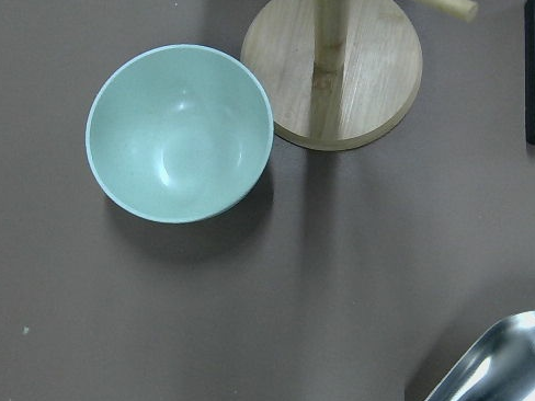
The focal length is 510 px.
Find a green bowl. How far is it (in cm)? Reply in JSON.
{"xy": [180, 132], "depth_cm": 41.1}
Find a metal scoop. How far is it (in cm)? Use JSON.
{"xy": [522, 392], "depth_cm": 34.5}
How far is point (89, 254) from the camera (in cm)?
40.5
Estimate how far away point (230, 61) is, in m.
0.374
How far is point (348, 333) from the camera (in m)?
0.385
